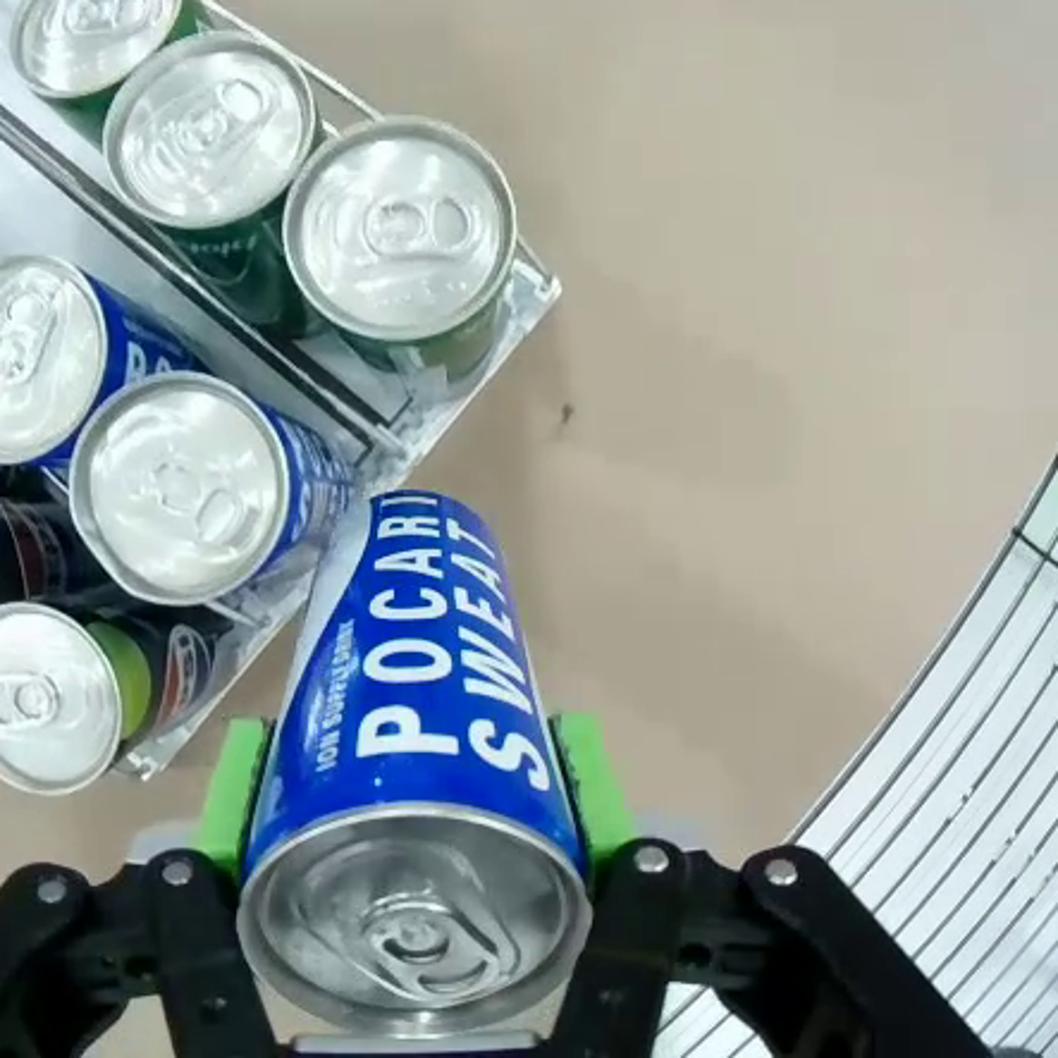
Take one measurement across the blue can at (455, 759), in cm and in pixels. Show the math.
True span ≈ 4.2 cm
Endpoints: (268, 759), (557, 759)
Span in the image = 557 − 268 = 289 px
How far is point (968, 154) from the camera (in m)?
0.316
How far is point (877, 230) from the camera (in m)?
0.318
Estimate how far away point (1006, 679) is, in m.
0.445
